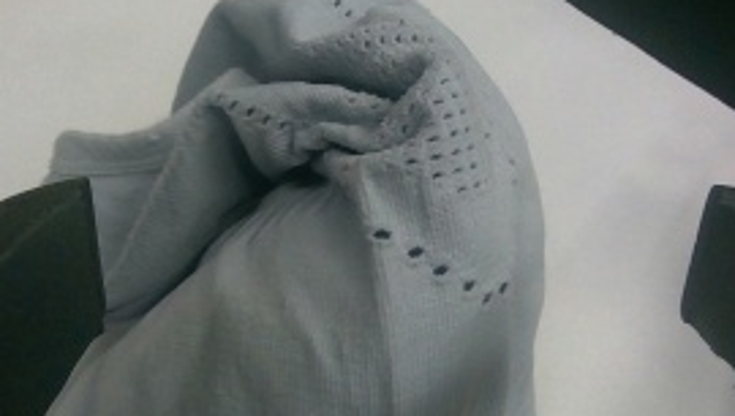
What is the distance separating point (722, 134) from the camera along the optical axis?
38.2cm

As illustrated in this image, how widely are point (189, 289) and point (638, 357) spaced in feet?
0.692

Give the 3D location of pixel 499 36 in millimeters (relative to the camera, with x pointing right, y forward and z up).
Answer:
(84, 377, 109)

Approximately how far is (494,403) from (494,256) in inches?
1.29

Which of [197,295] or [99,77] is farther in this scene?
[99,77]

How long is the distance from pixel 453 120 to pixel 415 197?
0.058 ft

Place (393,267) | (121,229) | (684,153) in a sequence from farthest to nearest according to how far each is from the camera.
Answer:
(684,153) > (121,229) > (393,267)

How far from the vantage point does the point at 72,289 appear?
79 mm

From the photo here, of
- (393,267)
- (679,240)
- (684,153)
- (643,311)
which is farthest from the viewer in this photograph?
(684,153)

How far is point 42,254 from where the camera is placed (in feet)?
0.232

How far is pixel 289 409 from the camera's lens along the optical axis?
111 millimetres

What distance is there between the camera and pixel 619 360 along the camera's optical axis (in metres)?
0.262

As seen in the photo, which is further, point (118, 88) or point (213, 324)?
point (118, 88)

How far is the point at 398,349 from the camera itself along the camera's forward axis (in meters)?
0.105

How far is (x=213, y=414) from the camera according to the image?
0.118 meters

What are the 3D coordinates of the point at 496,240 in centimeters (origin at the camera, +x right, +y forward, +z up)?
(2.4, 11.4, -0.6)

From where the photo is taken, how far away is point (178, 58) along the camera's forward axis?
289mm

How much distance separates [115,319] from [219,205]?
0.049 meters

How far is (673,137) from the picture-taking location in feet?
1.200

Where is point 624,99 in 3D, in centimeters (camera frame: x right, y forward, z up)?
(16.0, 37.5, 6.8)

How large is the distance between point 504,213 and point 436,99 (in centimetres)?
2.6

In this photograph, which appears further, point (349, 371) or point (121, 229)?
point (121, 229)

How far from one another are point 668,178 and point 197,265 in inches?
11.31
